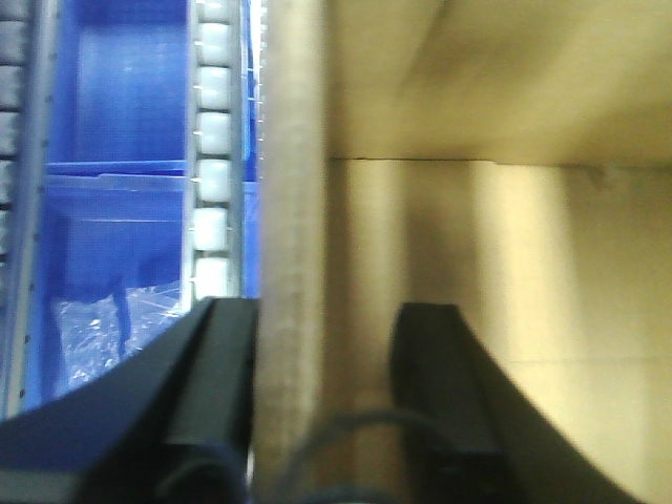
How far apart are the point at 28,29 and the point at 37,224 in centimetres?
16.6

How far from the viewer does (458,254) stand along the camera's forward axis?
283 millimetres

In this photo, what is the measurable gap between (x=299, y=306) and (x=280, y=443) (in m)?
0.020

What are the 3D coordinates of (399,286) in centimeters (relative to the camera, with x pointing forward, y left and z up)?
(26.2, -3.8, -2.9)

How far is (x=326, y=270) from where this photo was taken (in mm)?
252

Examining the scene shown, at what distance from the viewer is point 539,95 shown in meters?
0.179

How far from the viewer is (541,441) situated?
72 millimetres

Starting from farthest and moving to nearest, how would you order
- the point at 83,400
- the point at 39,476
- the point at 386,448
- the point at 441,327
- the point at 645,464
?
the point at 645,464, the point at 386,448, the point at 441,327, the point at 83,400, the point at 39,476

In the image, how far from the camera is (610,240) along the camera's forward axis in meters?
0.300

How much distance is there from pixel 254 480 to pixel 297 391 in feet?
0.047

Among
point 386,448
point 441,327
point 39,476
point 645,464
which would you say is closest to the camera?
point 39,476

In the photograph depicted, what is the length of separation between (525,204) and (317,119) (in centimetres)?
24.8

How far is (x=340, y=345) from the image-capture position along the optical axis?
23.4cm

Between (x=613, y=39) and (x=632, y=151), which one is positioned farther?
(x=632, y=151)

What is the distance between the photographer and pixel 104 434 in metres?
0.062

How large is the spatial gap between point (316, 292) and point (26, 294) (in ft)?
1.203

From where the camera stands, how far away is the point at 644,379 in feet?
0.924

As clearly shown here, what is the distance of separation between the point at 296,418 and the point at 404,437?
0.081ft

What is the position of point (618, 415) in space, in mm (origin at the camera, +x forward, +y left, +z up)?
(276, -155, -98)

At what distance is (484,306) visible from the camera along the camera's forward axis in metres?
0.277

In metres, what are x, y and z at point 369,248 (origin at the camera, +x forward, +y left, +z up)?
(0.267, -0.023, -0.010)

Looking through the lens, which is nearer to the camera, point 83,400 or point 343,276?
point 83,400

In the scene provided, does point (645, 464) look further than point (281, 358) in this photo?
Yes
